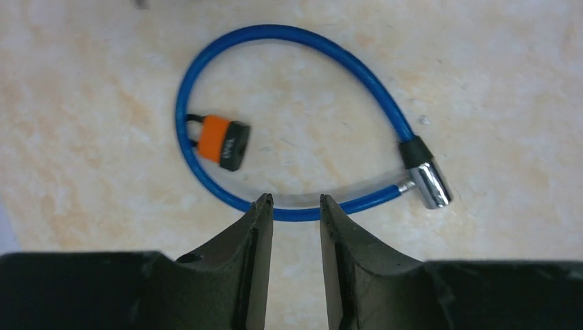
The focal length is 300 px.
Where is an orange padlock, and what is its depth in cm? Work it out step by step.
Location: (221, 141)
Opposite edges: (209, 159), (221, 117)
Span in the image = sqrt((221 - 209)^2 + (159 - 117)^2) = 44 px
Real span: about 4.2 cm
Distance = focal length * real span / span in the image = 300 * 4.2 / 44 = 28.6 cm
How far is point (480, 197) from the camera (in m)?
0.254
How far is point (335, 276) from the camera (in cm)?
9.1
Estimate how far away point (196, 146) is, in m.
0.300
